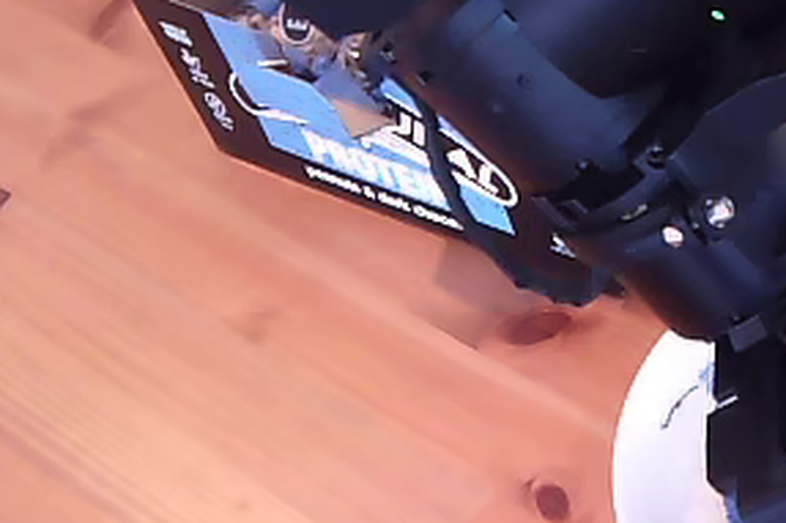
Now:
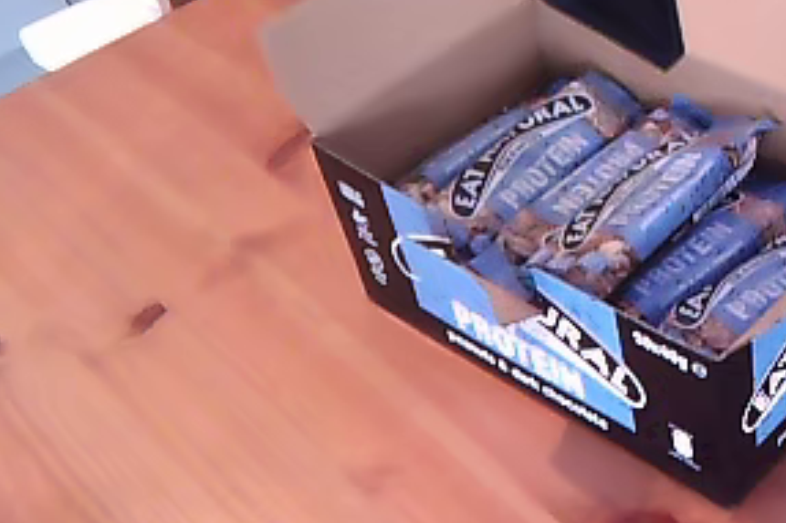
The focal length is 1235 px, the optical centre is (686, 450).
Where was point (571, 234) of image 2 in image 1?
hidden
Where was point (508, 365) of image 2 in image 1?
[374, 191]
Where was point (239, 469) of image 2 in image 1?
[115, 337]
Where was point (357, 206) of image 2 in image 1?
[185, 46]
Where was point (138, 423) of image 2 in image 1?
[2, 308]
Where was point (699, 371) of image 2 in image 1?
hidden
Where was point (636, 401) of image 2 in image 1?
[508, 199]
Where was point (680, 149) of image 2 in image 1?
out of view
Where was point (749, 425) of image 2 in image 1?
hidden
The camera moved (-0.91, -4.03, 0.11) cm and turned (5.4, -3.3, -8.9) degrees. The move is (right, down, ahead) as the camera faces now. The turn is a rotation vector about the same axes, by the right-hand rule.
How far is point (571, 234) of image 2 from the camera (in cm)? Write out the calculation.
Same point in image 1: hidden, so can't triangulate
Estimated depth ≈ 51.1 cm
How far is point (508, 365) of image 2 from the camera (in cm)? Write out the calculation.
Same point in image 1: (374, 191)
Lens distortion: small
With the camera's turn undone = (374, 191) rotated by (-5.4, 3.3, 8.9) degrees = (486, 274)
Disparity in y = 274 − 365 = -91 px
Pixels from centre = 274 − 450 = -176 px
Depth = (focal length × move down − pixels from centre × move ahead) ÷ disparity = (1235 × (-4.03) − (-176) × 0.11) ÷ (-91) = (-4977.05 − (-19.36)) ÷ (-91) = -4957.69 ÷ (-91) = 54.5 cm
